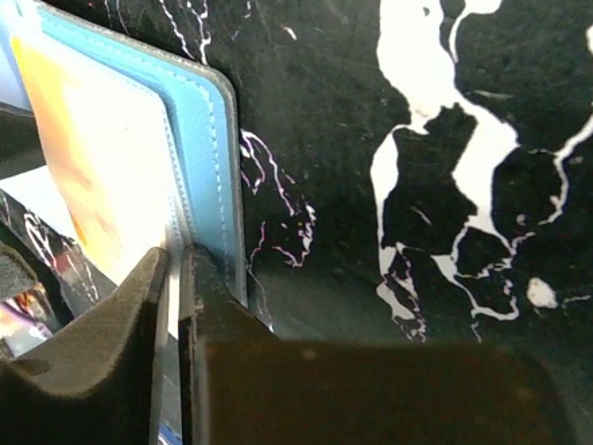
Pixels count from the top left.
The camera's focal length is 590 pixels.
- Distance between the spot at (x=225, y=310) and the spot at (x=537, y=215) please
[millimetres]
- 48mm
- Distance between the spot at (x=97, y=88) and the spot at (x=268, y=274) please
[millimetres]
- 57mm
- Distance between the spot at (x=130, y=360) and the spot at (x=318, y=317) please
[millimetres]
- 56mm
